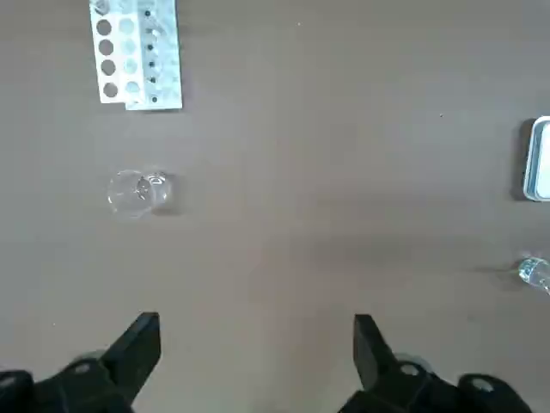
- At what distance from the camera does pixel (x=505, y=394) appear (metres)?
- Around 0.086 m
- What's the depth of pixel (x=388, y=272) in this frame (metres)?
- Around 0.649 m
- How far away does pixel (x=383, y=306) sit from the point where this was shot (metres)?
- Around 0.660 m
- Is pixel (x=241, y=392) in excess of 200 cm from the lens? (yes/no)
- No
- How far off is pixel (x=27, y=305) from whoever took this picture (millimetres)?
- Around 666 mm
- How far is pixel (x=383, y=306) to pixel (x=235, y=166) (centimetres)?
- Around 39.8 cm
